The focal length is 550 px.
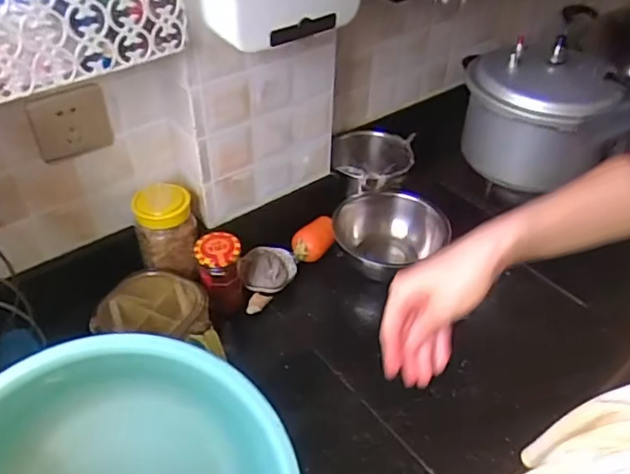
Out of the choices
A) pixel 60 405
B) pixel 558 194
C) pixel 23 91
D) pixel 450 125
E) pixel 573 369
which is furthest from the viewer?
pixel 450 125

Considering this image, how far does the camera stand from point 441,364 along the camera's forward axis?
0.52m

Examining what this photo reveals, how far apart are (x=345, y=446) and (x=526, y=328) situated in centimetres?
36.2

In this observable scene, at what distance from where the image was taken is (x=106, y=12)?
55.4cm

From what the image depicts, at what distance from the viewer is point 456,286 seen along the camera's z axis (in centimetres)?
47.8

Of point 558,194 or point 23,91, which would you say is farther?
point 23,91

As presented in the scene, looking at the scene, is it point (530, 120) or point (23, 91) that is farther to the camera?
point (530, 120)

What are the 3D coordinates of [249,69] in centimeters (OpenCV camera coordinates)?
(-8.6, -22.0, 72.8)

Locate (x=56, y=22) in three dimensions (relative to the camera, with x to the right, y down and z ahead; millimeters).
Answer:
(-243, -202, 521)

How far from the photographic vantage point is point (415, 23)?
41.35 inches

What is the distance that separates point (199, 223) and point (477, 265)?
1.646ft

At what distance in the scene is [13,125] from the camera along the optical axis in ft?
2.13

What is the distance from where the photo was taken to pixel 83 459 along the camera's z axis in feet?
2.15

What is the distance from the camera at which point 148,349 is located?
59.8 centimetres

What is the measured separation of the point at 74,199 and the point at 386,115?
635mm

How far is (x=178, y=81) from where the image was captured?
0.68 m

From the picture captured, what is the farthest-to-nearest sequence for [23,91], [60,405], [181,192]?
[181,192]
[60,405]
[23,91]

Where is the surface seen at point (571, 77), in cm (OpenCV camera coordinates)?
(40.9, -25.4, 88.5)

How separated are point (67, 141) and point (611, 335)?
0.85 metres

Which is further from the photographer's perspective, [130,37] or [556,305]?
[556,305]

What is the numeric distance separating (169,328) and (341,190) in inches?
16.03

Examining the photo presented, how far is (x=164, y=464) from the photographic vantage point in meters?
0.69

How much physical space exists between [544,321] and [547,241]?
439 mm
